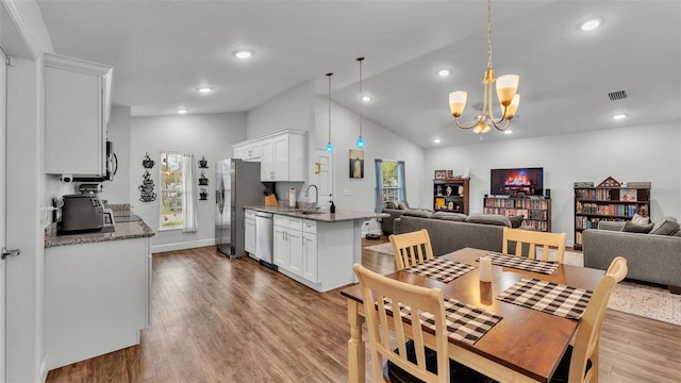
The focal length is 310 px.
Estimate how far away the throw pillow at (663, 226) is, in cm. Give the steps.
Endpoints: (651, 230), (680, 230)
Real size ≈ 36.1 cm
Size in pixels = 680 − 651 = 29 px
Depth = focal length × real size ÷ size in pixels = 310 × 36.1 ÷ 29 = 385.9 cm
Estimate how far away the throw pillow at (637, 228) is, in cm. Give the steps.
Endpoints: (623, 226), (652, 229)
Real size ≈ 37.6 cm
Size in pixels = √((652 − 623)² + (229 − 226)²) = 29 px
Depth = focal length × real size ÷ size in pixels = 310 × 37.6 ÷ 29 = 401.9 cm
